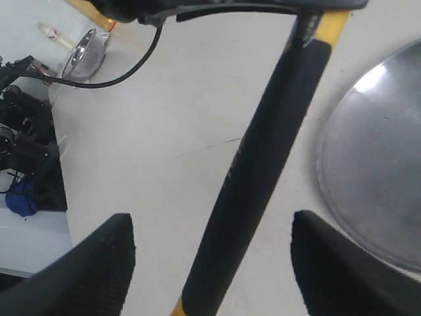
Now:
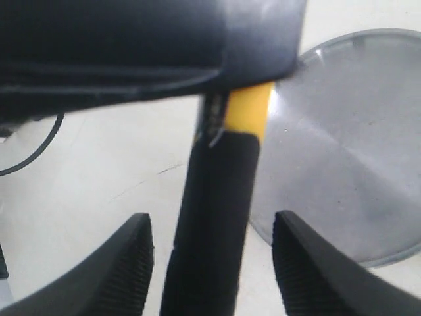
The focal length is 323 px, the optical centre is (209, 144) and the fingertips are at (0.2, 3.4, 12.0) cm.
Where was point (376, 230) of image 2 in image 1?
out of view
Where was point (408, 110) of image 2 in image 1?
out of view
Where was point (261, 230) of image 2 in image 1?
[340, 218]
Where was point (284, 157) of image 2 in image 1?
[379, 147]
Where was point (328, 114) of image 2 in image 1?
out of view
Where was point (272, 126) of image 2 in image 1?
[370, 109]
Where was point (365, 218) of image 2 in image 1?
out of view
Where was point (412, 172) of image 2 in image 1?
out of view
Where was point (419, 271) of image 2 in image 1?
out of view
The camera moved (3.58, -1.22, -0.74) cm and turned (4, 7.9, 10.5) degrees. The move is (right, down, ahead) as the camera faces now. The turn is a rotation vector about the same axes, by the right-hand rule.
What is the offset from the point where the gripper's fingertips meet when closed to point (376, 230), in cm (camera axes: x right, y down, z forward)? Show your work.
In image 1: out of view, so can't triangulate
Depth by eye ≈ 23.6 cm
Right of the camera ≈ 12.0 cm
Down from the camera ≈ 6.2 cm
Offset = (right, down, depth) − fingertips = (12.0, 6.2, 23.6) − (0.2, 3.4, 12.0) = (11.8, 2.8, 11.6) cm
Would the fingertips close on that exact spot? no
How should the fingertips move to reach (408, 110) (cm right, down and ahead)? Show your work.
In image 1: out of view, so can't triangulate
Depth by eye ≈ 25.4 cm
Right of the camera ≈ 15.4 cm
Down from the camera ≈ -2.6 cm
Offset = (right, down, depth) − fingertips = (15.4, -2.6, 25.4) − (0.2, 3.4, 12.0) = (15.2, -6.0, 13.4) cm
Would the fingertips close on that exact spot? no
